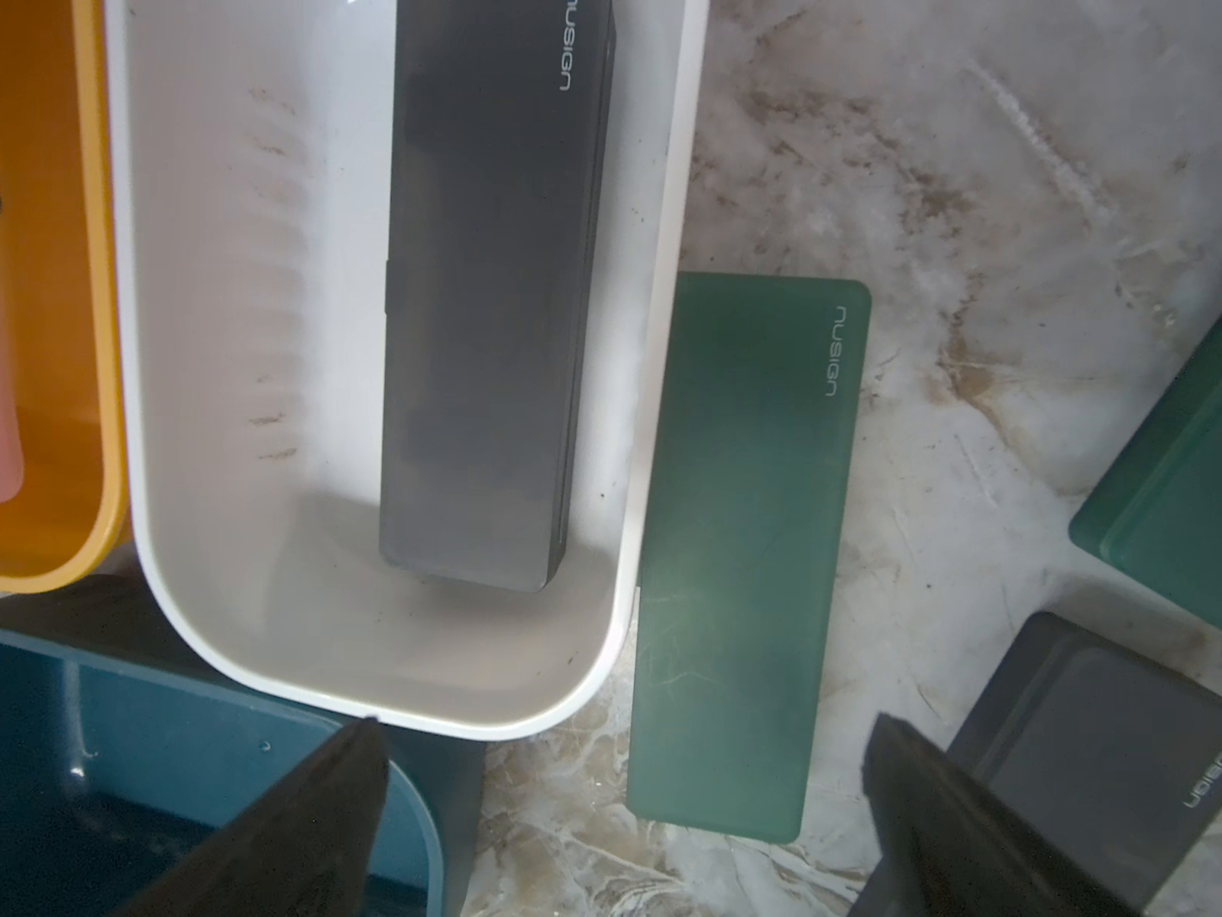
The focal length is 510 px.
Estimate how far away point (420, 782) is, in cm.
16.8
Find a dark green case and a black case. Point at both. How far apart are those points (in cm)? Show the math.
Dark green case: pixel (768, 338), depth ≈ 16.9 cm
Black case: pixel (503, 71), depth ≈ 16.4 cm
Offset in the image plane ≈ 11.7 cm
Depth offset = 16.9 - 16.4 = 0.5 cm
Straight-line distance = √(offset in the image plane² + depth offset²) = √(11.7² + 0.5²) = 11.7 cm
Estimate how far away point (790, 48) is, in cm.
17.9
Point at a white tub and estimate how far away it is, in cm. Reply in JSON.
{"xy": [249, 87], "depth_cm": 17.6}
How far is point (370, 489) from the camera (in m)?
0.223
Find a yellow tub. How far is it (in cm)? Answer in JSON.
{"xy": [24, 545], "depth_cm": 19.2}
